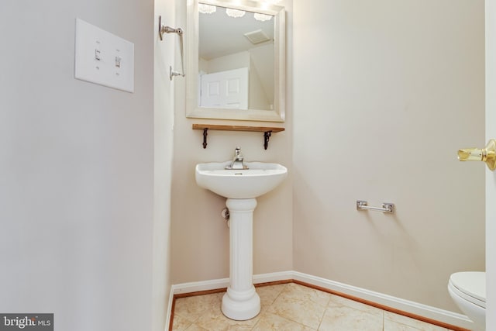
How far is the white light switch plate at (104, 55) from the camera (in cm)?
51.5
